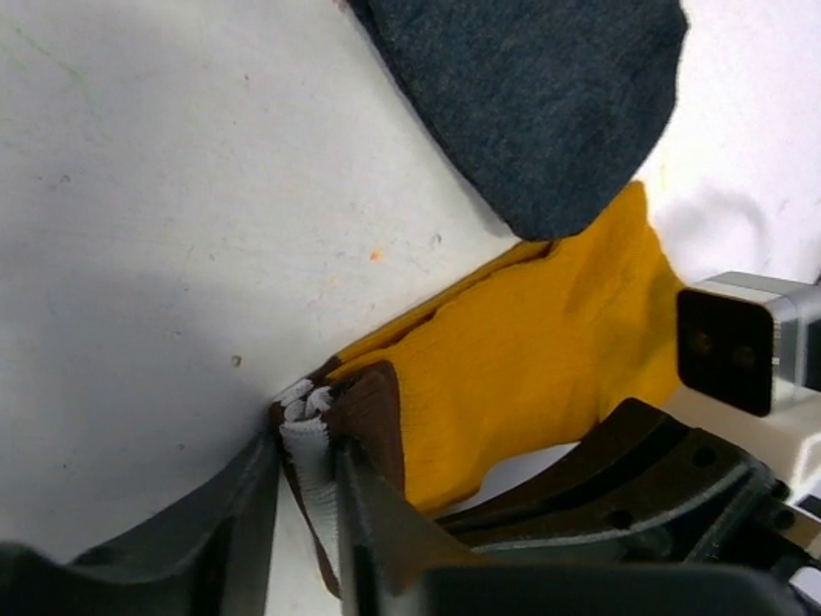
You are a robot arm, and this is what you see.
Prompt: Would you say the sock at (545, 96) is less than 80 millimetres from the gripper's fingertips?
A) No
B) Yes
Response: A

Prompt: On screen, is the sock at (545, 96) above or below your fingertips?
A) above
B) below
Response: A

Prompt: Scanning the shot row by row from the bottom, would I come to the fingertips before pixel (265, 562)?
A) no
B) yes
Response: A

